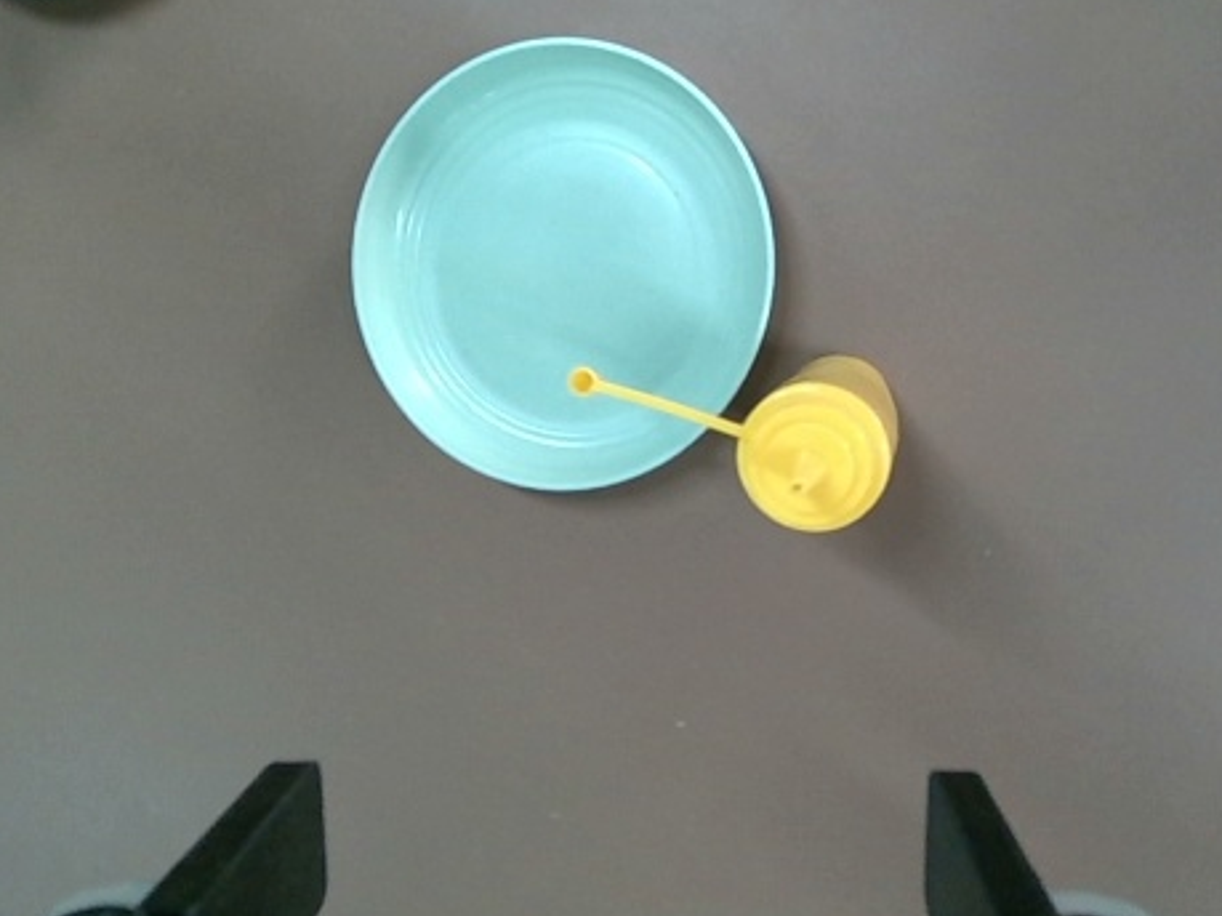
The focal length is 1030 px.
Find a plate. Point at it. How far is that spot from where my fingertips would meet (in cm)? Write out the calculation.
Where the fingertips would meet: pixel (633, 792), depth ≈ 16.4 cm
Plate: pixel (563, 214), depth ≈ 47.4 cm
Forward = object depth - fingertip depth = 47.4 - 16.4 = 31.0 cm
Right of the fingertips ≈ -5.3 cm
Down from the fingertips ≈ -15.3 cm
Distance = √(forward² + right² + down²) = √(31.0² + (-5.3)² + (-15.3)²) = 35.0 cm
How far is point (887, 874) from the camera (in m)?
0.472
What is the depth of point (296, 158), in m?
0.509
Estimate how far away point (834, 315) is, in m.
0.455
